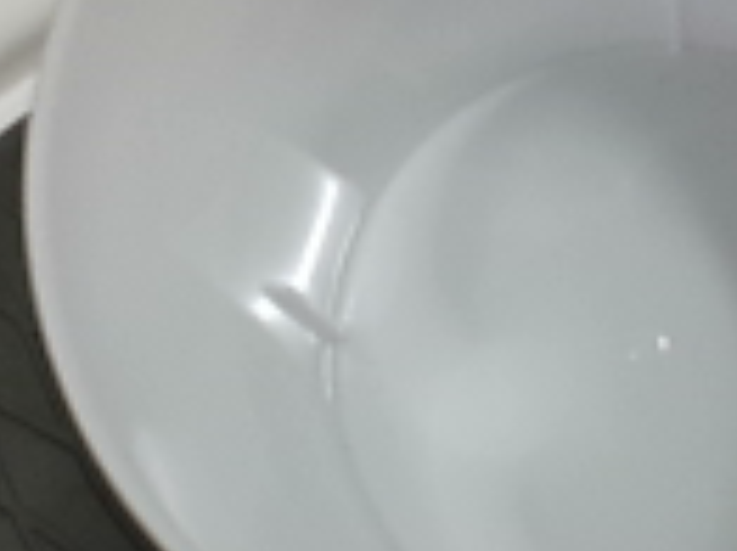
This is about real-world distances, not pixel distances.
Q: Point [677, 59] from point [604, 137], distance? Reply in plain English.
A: Roughly 1.1 centimetres in a straight line.
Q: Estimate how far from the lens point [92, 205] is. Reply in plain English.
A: Approximately 11.8 centimetres.
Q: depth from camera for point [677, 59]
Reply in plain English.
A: Its depth is about 17.6 centimetres.
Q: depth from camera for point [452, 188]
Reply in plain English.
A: It's 18.0 centimetres away.
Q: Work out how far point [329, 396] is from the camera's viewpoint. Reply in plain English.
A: The depth is 17.3 centimetres.
